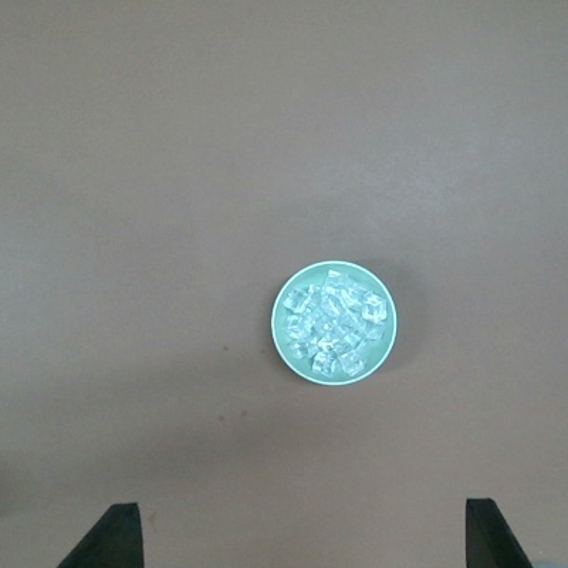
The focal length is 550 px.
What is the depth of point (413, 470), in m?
0.66
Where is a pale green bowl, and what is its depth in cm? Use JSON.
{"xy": [314, 273], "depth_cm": 59.9}
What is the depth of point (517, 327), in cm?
64.3
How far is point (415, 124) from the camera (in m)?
0.62
